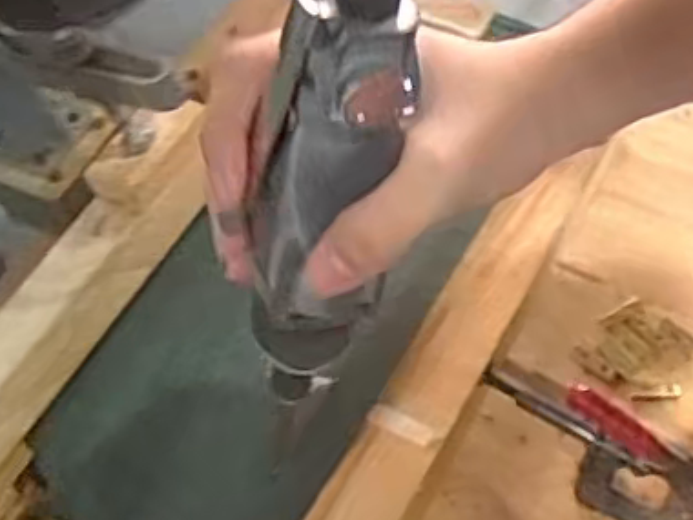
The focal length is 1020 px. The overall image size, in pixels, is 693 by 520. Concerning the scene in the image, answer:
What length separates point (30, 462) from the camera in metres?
0.562

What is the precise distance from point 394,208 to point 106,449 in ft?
0.975

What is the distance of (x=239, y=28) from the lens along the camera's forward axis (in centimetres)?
60.4

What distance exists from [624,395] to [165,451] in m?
0.266

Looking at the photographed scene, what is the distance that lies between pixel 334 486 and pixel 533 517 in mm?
120

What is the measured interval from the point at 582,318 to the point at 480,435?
0.330 feet

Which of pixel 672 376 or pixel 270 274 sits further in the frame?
pixel 672 376

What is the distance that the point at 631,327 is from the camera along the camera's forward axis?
0.618 m

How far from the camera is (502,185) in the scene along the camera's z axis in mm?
357

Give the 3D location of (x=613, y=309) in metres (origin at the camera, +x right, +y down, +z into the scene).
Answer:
(0.167, 0.031, 0.627)

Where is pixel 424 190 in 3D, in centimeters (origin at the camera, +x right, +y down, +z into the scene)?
(2.6, -2.3, 33.8)

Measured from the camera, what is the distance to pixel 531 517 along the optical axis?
57.8 centimetres

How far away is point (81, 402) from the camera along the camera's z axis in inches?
22.69

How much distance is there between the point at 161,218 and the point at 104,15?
307 mm

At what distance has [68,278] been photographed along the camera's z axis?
55.4 cm

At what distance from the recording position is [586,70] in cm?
36.5

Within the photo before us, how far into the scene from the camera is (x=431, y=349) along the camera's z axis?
0.578m

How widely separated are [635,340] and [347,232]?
33.2 cm

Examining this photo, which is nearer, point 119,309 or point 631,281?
point 119,309

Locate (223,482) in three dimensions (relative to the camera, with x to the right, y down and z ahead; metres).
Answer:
(-0.066, 0.120, 0.561)

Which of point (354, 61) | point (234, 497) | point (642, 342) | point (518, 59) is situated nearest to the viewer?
point (354, 61)

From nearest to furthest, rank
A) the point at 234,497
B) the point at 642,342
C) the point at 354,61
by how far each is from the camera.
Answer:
the point at 354,61
the point at 234,497
the point at 642,342

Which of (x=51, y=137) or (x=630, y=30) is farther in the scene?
(x=51, y=137)
